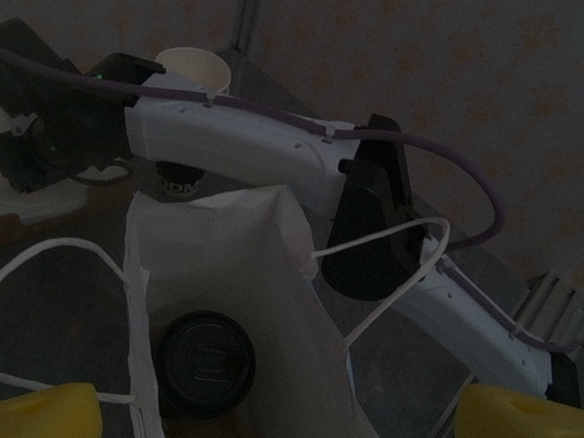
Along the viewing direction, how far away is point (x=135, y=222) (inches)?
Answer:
~11.9 in
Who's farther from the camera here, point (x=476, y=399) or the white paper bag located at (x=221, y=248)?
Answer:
the white paper bag located at (x=221, y=248)
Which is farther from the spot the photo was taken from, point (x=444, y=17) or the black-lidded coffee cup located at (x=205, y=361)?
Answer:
point (x=444, y=17)
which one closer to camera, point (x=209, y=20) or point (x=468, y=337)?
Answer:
point (x=468, y=337)
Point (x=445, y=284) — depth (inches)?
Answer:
~14.5 in
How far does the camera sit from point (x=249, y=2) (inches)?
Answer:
~35.1 in
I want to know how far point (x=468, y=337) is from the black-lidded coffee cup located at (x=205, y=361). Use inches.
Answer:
~8.7 in
